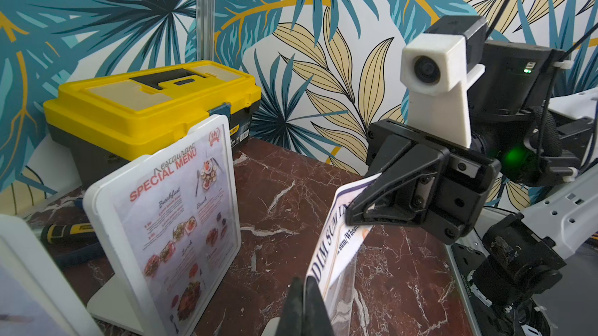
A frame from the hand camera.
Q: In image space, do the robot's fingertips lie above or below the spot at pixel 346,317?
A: Above
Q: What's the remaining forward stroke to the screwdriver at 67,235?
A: Approx. 177 mm
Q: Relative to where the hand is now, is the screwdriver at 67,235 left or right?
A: Left
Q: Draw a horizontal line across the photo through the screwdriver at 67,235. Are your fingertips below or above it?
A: Below
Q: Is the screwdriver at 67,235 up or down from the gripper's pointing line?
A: Down
